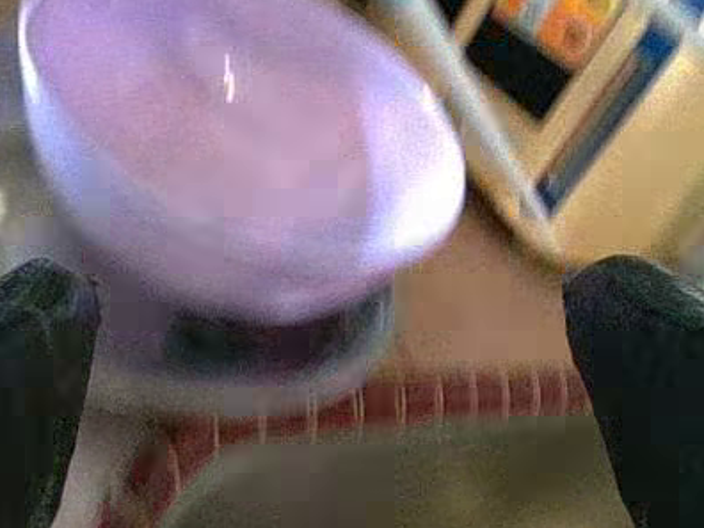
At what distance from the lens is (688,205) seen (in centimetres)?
37.3

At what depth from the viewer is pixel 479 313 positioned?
0.324m

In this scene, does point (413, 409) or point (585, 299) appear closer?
point (585, 299)

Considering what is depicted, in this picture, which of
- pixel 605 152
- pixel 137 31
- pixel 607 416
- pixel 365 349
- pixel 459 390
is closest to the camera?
pixel 607 416

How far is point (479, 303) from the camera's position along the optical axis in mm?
332

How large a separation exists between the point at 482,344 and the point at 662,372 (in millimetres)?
229

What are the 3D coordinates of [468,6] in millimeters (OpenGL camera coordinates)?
(63, 141, -389)

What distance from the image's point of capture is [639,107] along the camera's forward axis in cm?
31.8

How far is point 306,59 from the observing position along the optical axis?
0.897 ft

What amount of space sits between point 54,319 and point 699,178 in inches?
13.56

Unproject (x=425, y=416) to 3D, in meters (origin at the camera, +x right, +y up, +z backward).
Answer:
(0.026, -0.055, -0.261)

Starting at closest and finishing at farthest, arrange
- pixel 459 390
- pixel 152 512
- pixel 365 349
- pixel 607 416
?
pixel 607 416
pixel 152 512
pixel 365 349
pixel 459 390

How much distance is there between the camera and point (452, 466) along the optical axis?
28.9cm

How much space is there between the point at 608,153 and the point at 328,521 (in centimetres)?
20.0

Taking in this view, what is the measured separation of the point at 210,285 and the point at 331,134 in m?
0.107

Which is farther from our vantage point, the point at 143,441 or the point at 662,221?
the point at 662,221

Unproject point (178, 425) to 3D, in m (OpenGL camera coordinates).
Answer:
(-0.048, -0.045, -0.194)

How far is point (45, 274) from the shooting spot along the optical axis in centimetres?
8.7

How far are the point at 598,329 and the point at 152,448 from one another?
5.07 inches

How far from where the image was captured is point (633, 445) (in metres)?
0.087

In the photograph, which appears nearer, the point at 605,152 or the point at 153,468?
the point at 153,468

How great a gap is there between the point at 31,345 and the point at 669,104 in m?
0.304

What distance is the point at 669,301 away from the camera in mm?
84
